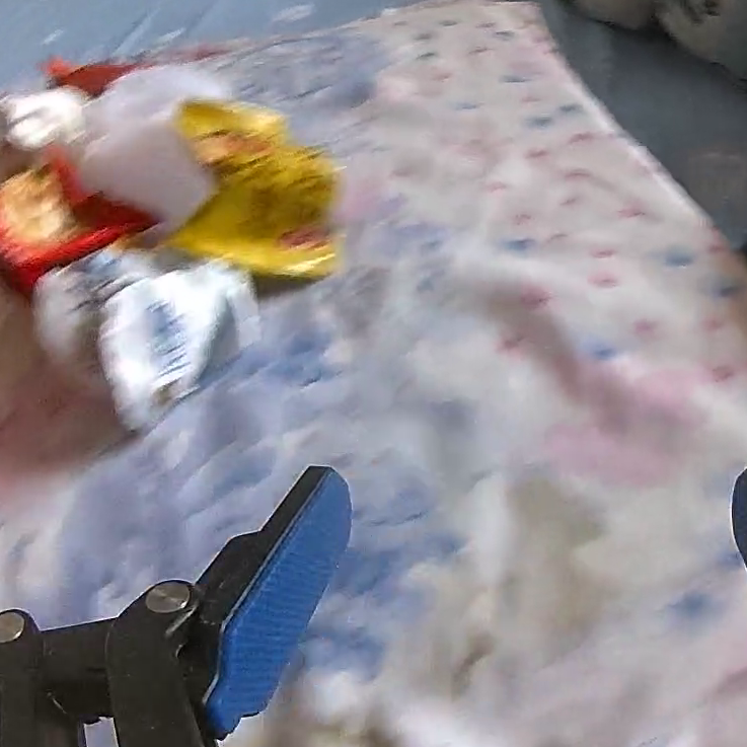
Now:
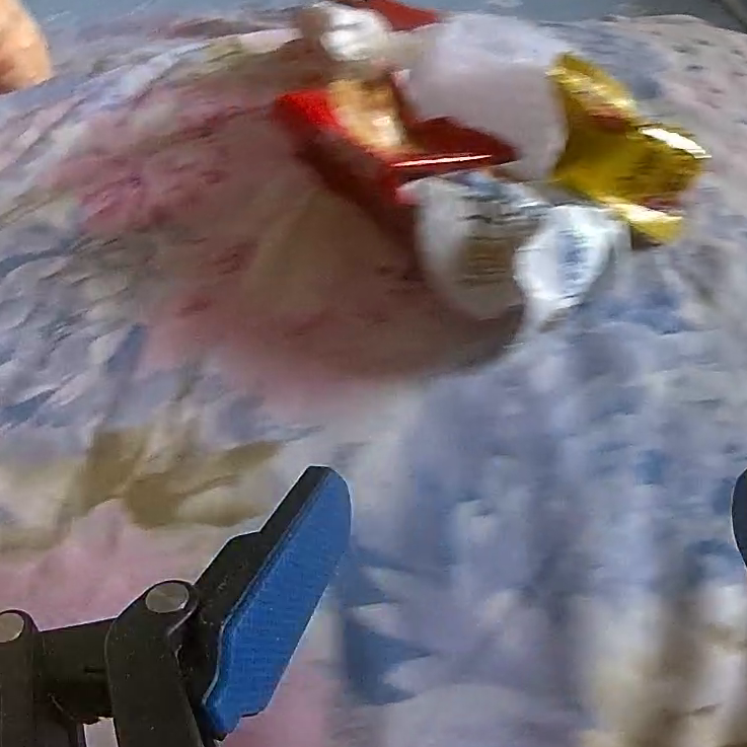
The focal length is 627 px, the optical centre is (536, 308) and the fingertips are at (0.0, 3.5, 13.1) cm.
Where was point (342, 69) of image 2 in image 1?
[32, 158]
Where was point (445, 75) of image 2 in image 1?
[104, 146]
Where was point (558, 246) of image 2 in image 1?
[147, 323]
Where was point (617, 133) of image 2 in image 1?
[225, 177]
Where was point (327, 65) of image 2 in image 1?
[24, 156]
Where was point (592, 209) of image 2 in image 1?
[198, 268]
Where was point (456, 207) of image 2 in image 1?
[64, 300]
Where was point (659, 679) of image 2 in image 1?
out of view
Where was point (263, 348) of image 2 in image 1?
out of view
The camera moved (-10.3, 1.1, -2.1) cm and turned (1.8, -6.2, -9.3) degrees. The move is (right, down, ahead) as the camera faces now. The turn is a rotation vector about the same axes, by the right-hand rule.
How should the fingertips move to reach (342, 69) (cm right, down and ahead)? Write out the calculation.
In image 1: (32, 158)
Lens distortion: too large to triangulate
Depth by eye ≈ 25.8 cm
Right of the camera ≈ -8.7 cm
Down from the camera ≈ -10.7 cm
From the fingertips = (right, down, depth) - fingertips = (-8.7, -10.7, 25.8) - (0.0, 3.5, 13.1) = (-8.7, -14.2, 12.7) cm
Would the fingertips close on that exact spot? no
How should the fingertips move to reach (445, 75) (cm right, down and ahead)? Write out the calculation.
In image 1: (104, 146)
Lens distortion: too large to triangulate
Depth by eye ≈ 24.8 cm
Right of the camera ≈ -3.8 cm
Down from the camera ≈ -9.8 cm
From the fingertips = (right, down, depth) - fingertips = (-3.8, -9.8, 24.8) - (0.0, 3.5, 13.1) = (-3.8, -13.3, 11.7) cm
Would the fingertips close on that exact spot? no
